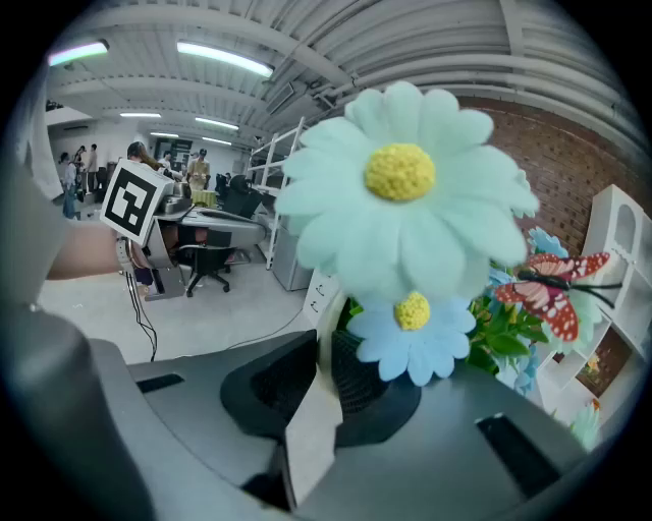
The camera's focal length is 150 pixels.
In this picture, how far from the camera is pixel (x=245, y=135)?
314.3 centimetres.
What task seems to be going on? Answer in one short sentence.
A gripper seems to be handling or arranging artificial flowers.
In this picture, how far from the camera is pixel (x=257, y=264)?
207.7 centimetres.
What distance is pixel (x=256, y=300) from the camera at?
148.8 centimetres.
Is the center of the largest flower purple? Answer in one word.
Yellow
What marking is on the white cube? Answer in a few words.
Black-and-white square marker pattern
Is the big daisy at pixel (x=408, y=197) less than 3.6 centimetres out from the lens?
Nope.
